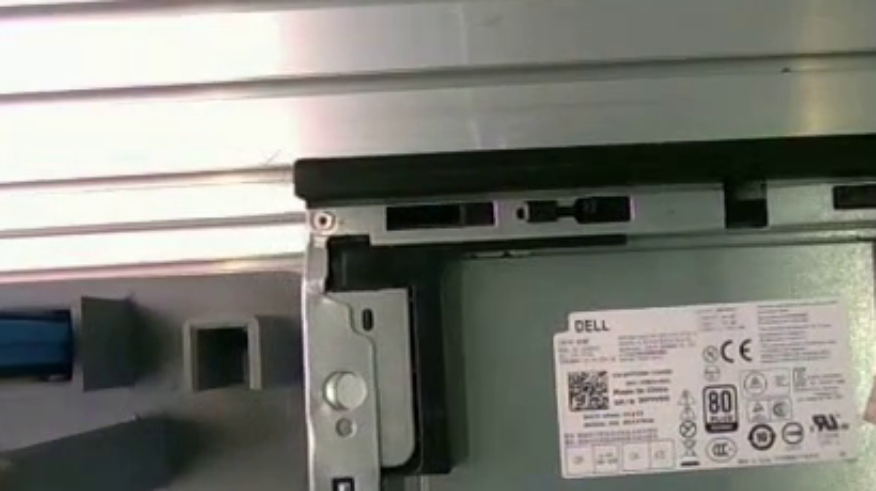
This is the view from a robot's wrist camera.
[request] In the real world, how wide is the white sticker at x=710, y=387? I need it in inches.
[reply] 1.6 in
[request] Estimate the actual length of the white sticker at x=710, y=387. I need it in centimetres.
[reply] 7.6 cm
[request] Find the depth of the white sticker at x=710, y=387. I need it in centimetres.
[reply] 21.8 cm
